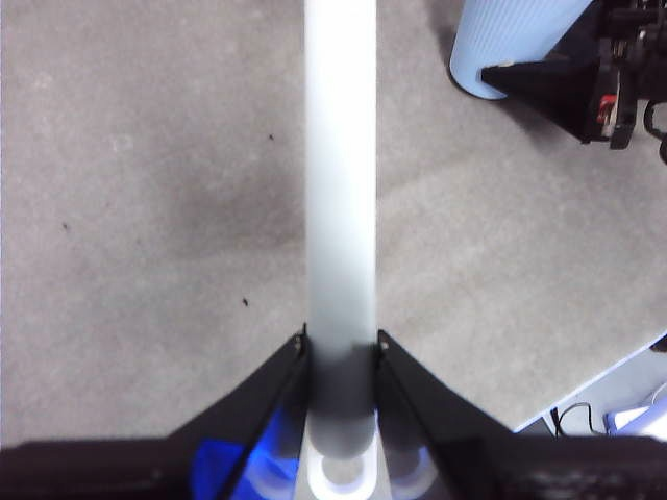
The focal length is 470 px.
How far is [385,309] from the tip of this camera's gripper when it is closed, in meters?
0.183

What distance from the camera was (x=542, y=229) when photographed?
1.132ft

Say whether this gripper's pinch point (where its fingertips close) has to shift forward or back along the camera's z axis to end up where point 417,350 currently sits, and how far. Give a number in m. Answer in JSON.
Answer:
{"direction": "forward", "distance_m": 0.175}

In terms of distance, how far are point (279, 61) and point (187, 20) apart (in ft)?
0.252

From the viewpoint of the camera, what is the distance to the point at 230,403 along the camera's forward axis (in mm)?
90

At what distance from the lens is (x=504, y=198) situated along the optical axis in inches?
13.73

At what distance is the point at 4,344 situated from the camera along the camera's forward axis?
0.279m

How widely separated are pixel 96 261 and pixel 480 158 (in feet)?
0.903

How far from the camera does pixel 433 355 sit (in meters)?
0.308

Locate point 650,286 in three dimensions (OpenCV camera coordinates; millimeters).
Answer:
(223, 26, 342)

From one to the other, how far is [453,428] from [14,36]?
406 mm

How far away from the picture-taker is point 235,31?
1.185ft

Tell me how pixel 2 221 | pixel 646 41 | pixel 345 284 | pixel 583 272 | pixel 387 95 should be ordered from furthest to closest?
pixel 387 95, pixel 583 272, pixel 2 221, pixel 646 41, pixel 345 284

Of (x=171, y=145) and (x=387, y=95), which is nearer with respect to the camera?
(x=171, y=145)

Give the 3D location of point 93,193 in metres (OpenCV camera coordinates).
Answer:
(-0.163, -0.038, 0.312)

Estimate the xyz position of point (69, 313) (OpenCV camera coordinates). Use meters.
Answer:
(-0.165, 0.038, 0.288)

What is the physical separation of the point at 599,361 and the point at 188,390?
269mm

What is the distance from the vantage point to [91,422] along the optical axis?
0.273m

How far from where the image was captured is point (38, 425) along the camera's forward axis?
26.9 centimetres

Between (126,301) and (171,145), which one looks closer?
(126,301)

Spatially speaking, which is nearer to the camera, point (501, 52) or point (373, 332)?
point (373, 332)

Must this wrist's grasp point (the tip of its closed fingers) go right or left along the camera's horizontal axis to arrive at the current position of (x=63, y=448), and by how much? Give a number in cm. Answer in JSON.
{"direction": "left", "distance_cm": 3.3}

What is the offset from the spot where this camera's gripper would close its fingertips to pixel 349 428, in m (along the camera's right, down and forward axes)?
(0.002, 0.017, -0.016)

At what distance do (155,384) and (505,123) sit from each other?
1.015 ft

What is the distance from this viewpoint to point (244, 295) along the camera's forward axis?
30.4 cm

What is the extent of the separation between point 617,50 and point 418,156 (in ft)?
0.447

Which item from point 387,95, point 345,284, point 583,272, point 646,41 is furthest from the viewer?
point 387,95
